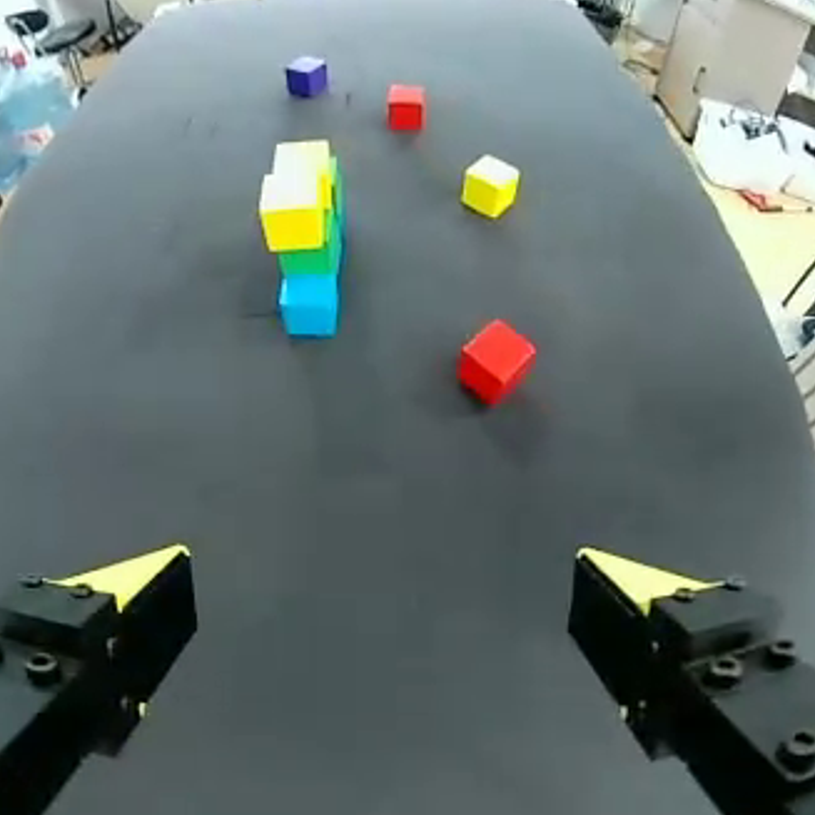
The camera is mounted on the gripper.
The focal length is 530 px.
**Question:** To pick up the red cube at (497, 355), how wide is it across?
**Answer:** 1.7 in

